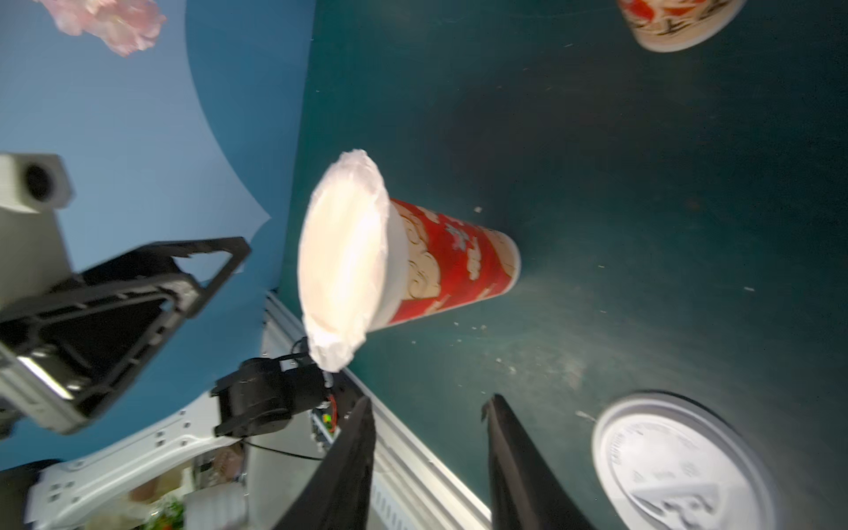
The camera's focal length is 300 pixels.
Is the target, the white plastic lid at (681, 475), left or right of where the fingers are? right
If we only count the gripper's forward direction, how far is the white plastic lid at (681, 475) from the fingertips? approximately 4.7 centimeters
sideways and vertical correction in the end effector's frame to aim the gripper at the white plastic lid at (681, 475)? 16.1 centimeters to the right, 11.2 centimeters down
